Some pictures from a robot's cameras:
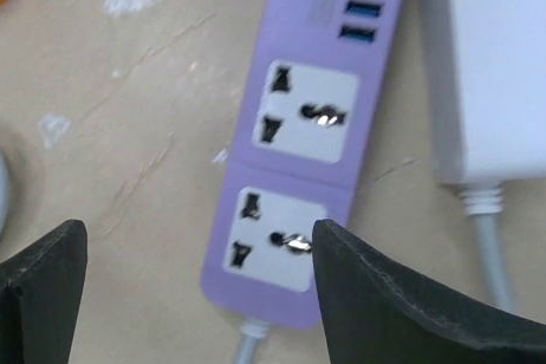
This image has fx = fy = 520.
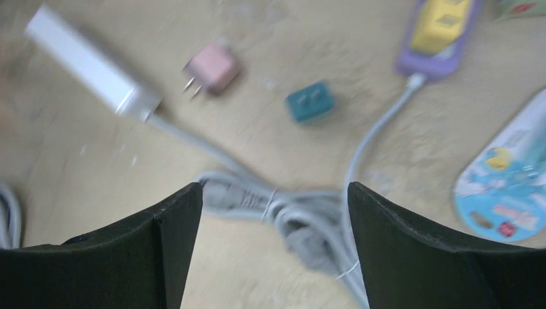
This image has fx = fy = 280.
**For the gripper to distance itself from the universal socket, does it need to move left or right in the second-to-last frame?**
Left

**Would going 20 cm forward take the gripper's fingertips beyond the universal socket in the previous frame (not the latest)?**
Yes

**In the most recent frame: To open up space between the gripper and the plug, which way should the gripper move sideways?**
Right

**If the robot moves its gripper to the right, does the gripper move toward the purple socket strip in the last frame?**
Yes

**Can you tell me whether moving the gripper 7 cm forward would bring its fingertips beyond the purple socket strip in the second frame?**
No

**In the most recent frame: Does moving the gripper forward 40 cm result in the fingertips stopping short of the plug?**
No

